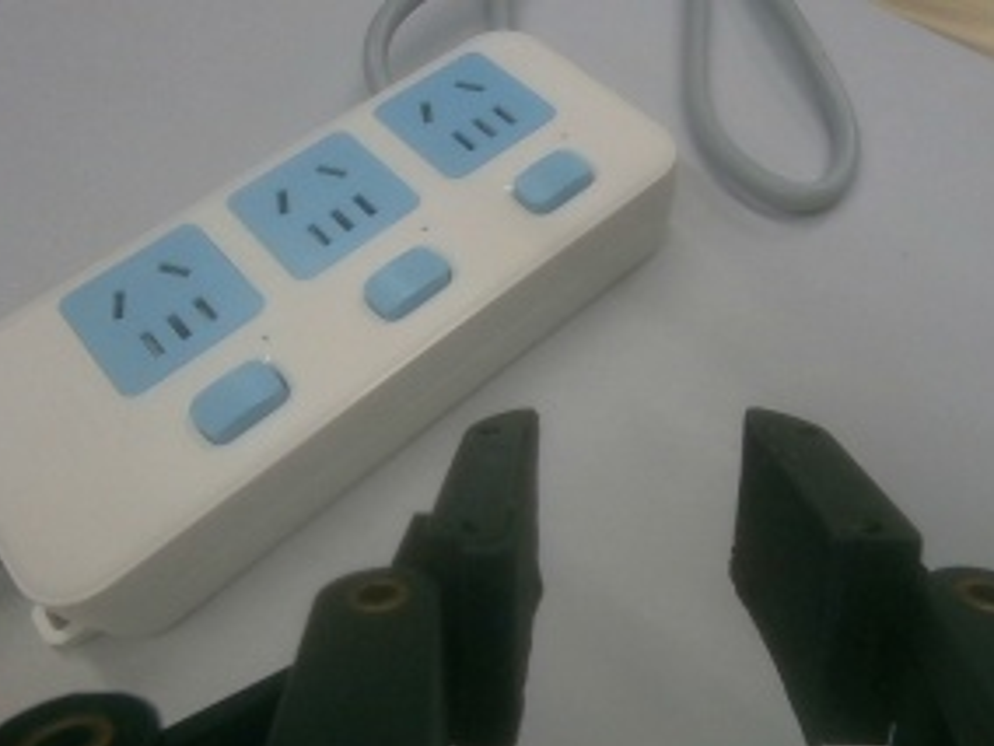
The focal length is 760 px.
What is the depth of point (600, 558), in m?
0.167
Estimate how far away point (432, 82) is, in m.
0.193
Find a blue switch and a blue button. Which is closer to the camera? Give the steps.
Blue switch: at (554, 180), depth ≈ 17.4 cm
Blue button: at (246, 394), depth ≈ 15.0 cm
Depths: 15.0 < 17.4
Closer: blue button
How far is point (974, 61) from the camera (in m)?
0.236
